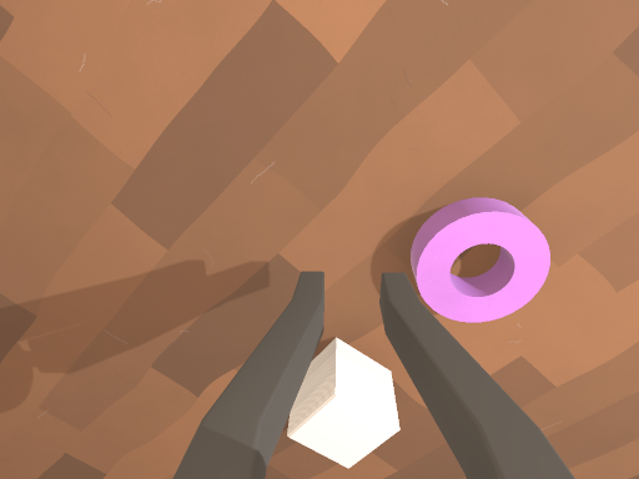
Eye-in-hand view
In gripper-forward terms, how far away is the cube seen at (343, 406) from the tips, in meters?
About 0.011 m along the axis.

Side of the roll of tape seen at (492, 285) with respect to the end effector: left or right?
For the roll of tape seen at (492, 285), it's right.

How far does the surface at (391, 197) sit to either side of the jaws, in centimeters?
Estimate: 2.2 cm right.

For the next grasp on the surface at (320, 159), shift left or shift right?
Left, as far as I can tell.

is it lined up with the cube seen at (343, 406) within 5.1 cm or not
no

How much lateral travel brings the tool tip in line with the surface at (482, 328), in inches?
It comes to 3.3 in right.

